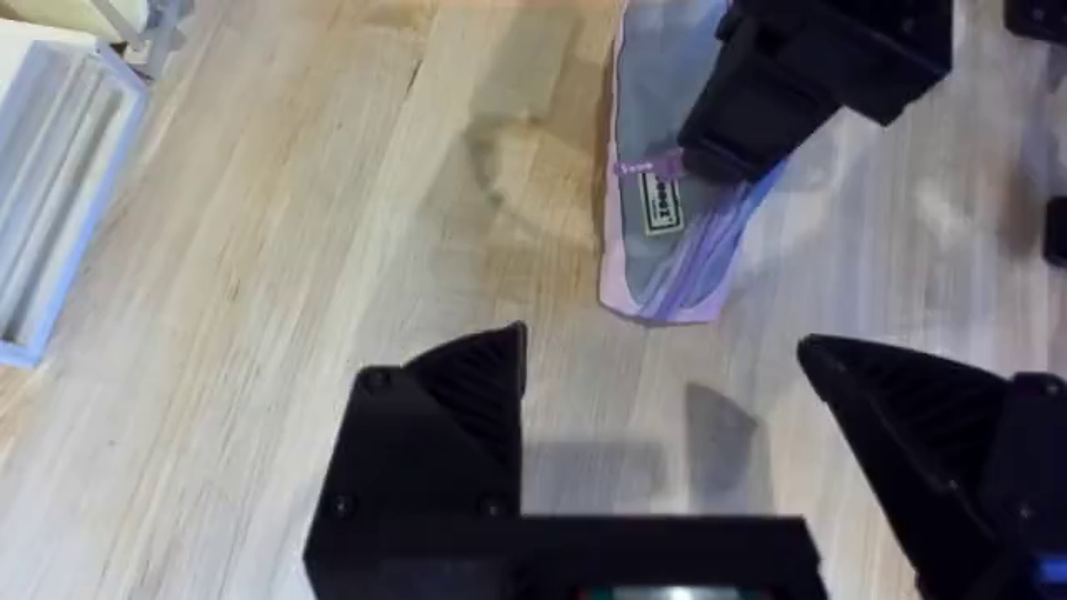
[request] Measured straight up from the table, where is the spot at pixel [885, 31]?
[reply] About 19.3 centimeters
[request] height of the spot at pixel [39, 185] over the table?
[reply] About 2.5 centimeters
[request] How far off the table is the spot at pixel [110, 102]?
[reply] About 1.6 centimeters
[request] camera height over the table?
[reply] About 34.0 centimeters
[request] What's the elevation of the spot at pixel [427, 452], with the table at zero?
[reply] About 23.1 centimeters
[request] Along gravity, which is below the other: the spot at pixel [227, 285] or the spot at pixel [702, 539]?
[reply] The spot at pixel [227, 285]
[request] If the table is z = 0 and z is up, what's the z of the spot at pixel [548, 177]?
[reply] About 0.0 centimeters
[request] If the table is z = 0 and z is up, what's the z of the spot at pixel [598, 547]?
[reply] About 25.1 centimeters
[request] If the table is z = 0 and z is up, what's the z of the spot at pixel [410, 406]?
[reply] About 22.3 centimeters
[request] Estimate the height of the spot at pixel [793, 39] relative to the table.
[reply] About 18.1 centimeters
